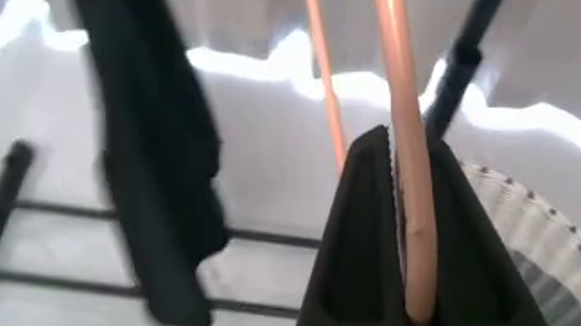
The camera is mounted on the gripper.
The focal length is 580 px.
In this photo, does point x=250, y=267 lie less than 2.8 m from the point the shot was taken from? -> yes
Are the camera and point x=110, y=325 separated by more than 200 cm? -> no
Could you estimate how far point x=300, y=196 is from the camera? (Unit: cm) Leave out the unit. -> 120.5
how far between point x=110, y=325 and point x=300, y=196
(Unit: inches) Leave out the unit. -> 17.1
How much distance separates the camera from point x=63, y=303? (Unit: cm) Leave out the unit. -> 110.2
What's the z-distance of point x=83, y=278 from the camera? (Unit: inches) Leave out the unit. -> 44.3
